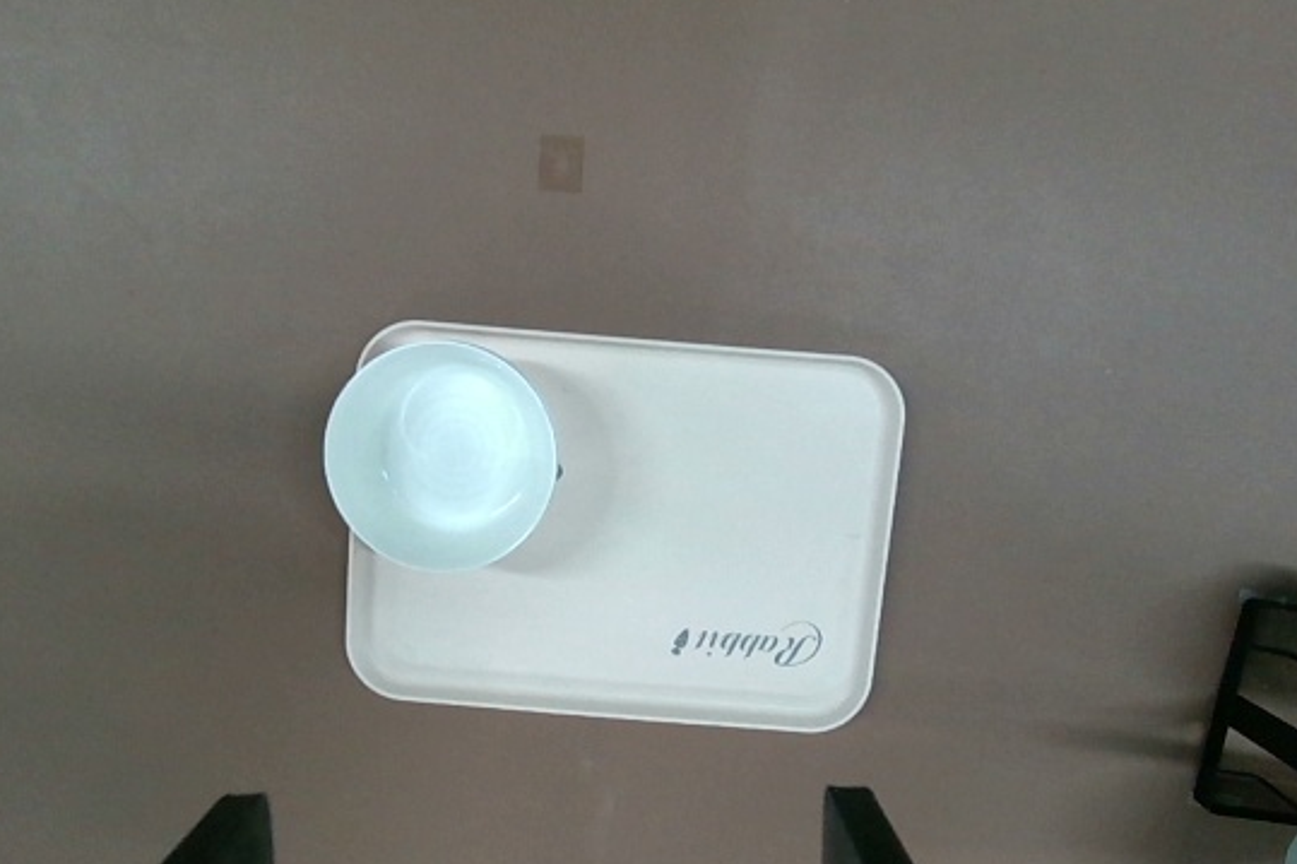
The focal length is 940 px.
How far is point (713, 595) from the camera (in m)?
0.547
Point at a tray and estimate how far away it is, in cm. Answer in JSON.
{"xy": [701, 521], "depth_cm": 54.1}
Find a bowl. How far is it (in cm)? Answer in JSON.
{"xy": [441, 451], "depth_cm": 51.9}
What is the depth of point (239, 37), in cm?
50.8
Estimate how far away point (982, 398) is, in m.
0.530
